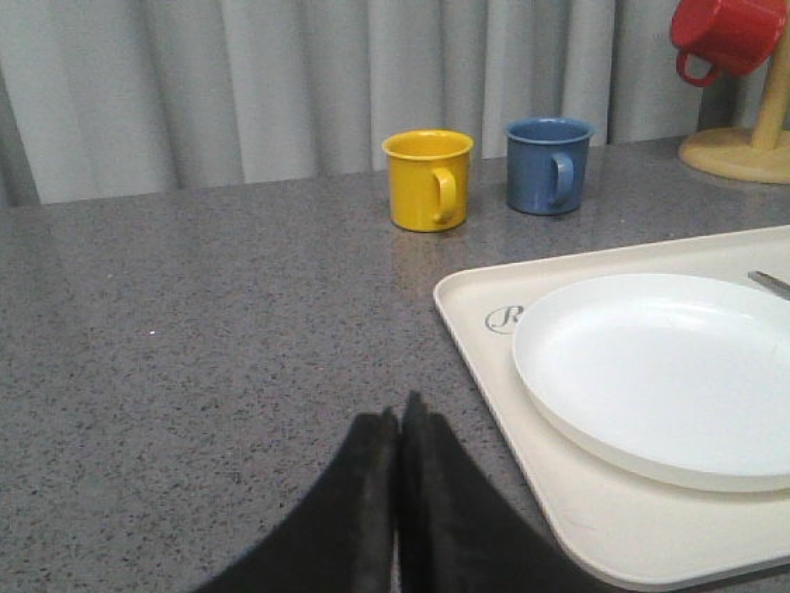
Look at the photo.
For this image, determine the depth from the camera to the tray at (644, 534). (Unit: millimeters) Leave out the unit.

295

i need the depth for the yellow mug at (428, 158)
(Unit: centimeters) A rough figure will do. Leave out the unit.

55

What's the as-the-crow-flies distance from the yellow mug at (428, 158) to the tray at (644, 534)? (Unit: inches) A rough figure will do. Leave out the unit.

14

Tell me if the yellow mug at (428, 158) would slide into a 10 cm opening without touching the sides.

Yes

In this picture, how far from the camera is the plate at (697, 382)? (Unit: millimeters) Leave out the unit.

384

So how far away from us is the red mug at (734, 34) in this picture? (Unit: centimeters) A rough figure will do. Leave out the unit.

62

